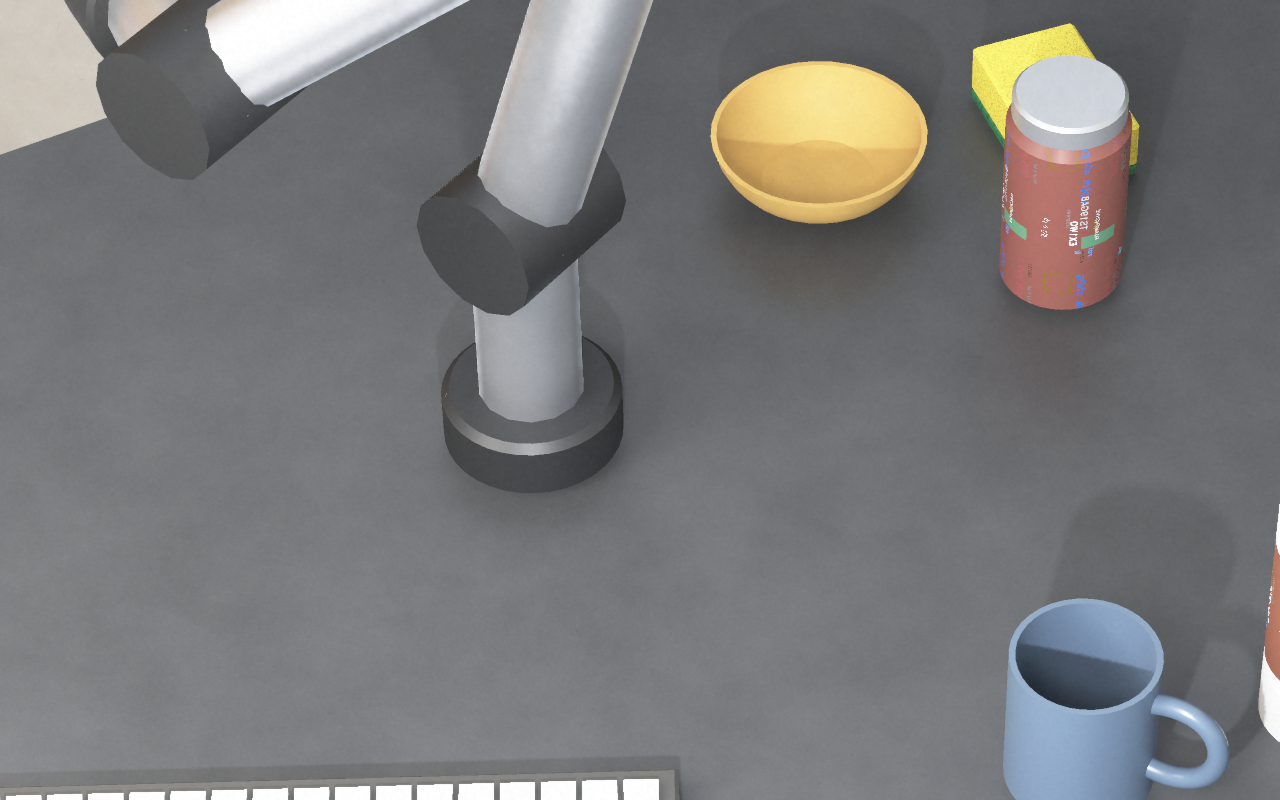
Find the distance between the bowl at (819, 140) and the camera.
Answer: roughly 2.48 meters
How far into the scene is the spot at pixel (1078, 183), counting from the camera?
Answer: roughly 2.33 meters
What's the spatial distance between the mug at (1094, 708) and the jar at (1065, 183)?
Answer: roughly 0.28 meters
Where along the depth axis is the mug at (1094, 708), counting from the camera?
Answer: roughly 2.20 meters
